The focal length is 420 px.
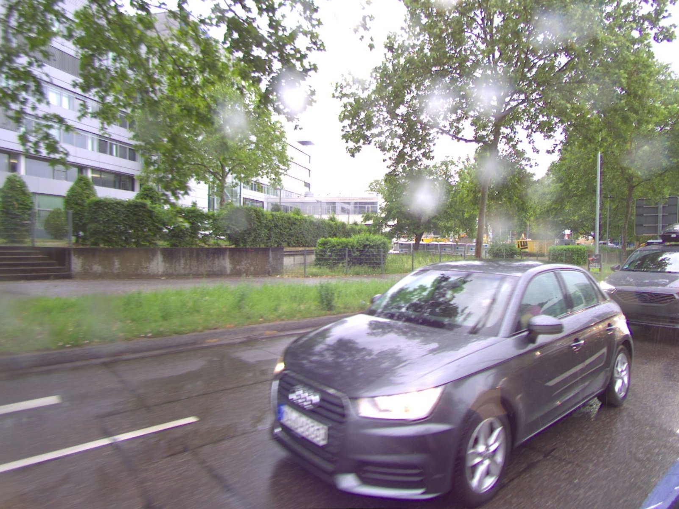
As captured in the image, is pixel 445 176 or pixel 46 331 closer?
pixel 46 331

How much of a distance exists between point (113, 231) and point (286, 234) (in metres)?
9.69

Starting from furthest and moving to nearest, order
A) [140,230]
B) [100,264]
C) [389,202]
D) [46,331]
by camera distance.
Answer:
[389,202] → [140,230] → [100,264] → [46,331]

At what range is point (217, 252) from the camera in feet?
60.4

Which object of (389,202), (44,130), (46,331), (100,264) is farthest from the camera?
(389,202)

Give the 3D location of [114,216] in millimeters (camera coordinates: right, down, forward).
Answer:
(-8402, -1352, 16036)

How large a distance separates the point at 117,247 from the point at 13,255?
315cm

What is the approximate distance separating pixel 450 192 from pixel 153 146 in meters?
29.7

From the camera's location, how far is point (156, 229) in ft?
56.3

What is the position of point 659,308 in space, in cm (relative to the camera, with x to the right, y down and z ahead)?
(525, 85, 674)

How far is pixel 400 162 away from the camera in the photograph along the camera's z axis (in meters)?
16.6

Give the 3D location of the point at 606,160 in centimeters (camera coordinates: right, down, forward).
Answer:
(1611, -546, 2475)

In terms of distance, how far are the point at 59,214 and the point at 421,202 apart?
25623 mm

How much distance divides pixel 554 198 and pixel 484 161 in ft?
36.7

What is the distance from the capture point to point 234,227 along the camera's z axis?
62.9 feet

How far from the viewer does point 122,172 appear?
175 ft

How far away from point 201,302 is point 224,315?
1762mm

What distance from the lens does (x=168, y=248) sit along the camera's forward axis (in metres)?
17.2

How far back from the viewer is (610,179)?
2364 cm

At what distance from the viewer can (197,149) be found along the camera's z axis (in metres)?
9.86

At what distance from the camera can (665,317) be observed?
6743 millimetres

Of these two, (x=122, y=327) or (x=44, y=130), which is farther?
(x=44, y=130)

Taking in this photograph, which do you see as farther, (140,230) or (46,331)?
(140,230)
